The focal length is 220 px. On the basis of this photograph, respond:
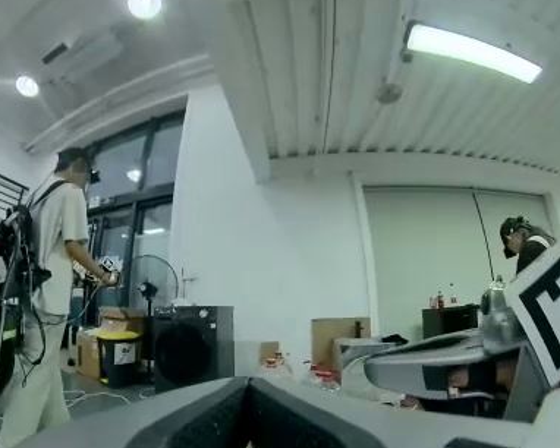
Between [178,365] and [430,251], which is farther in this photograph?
[430,251]

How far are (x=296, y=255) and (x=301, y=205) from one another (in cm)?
60.7

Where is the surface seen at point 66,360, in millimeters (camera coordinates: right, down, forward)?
(-2817, 1699, 1752)

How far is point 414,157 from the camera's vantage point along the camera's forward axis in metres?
2.778

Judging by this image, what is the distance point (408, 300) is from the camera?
2268 mm

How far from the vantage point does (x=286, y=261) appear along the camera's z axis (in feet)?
7.993

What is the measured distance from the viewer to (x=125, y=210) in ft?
10.667

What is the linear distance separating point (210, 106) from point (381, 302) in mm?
3825

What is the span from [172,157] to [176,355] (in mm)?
3313

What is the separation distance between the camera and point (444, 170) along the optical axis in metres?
2.713

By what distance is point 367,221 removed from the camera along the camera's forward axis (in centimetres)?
251.6

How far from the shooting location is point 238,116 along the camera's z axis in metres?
1.898

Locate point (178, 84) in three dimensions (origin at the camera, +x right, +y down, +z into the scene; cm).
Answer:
(-179.2, -271.8, 371.4)

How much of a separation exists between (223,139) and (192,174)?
693 mm

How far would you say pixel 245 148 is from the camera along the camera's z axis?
2299 mm

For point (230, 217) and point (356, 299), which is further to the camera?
point (230, 217)

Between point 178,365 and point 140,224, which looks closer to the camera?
point 178,365
